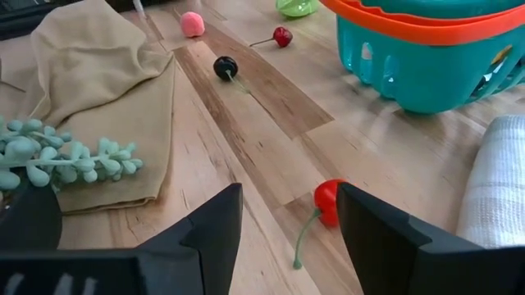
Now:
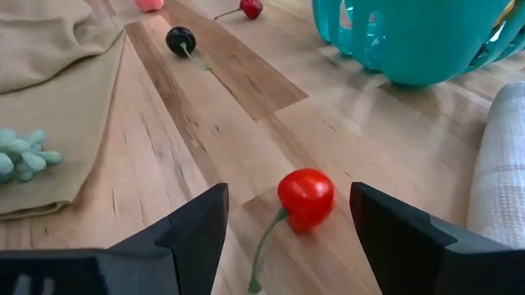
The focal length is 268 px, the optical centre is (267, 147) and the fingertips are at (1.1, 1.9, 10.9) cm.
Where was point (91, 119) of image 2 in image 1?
[158, 133]
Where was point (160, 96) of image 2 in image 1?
[210, 115]
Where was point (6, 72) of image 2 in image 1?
[89, 92]
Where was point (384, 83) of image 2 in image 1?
[398, 110]
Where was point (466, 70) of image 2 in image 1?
[468, 101]
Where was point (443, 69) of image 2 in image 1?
[446, 100]
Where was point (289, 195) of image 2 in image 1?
[323, 199]
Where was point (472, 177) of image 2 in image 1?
[464, 190]
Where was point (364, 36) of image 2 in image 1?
[382, 70]
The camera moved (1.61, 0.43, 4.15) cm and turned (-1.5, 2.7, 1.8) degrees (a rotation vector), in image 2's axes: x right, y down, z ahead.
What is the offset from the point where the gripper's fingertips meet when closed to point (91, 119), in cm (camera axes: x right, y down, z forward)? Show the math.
Same point in image 1: (158, 133)
Lens distortion: small
Corrected for the turn = (158, 133) rotated by (1.5, -2.7, -1.8) degrees = (142, 129)
Shift in x = 142 - 91 = 51 px
Pixels from centre = 142 - 267 = -125 px
Depth = (focal length * move right - pixels from centre * move ahead) / shift = (268 * 1.61 - (-125) * 4.15) / 51 = (431.48 - (-518.75)) / 51 = 950.23 / 51 = 18.6 cm
Right of the camera: about -12.4 cm
Down from the camera: about -2.0 cm
From the fingertips = (right, down, depth) - fingertips = (-12.4, -2.0, 18.6) - (1.1, 1.9, 10.9) = (-13.5, -3.9, 7.7) cm
Between the fingers? no
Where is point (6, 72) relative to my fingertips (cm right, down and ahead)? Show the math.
Same point in image 1: (89, 92)
Lens distortion: small
Corrected for the turn = (89, 92) rotated by (1.5, -2.7, -1.8) degrees = (67, 89)
Shift in x = 67 - 6 = 61 px
Pixels from centre = 67 - 267 = -200 px
Depth = (focal length * move right - pixels from centre * move ahead) / shift = (268 * 1.61 - (-200) * 4.15) / 61 = (431.48 - (-830)) / 61 = 1261.48 / 61 = 20.7 cm
Right of the camera: about -20.4 cm
Down from the camera: about -5.9 cm
From the fingertips = (right, down, depth) - fingertips = (-20.4, -5.9, 20.7) - (1.1, 1.9, 10.9) = (-21.5, -7.8, 9.8) cm
Between the fingers? no
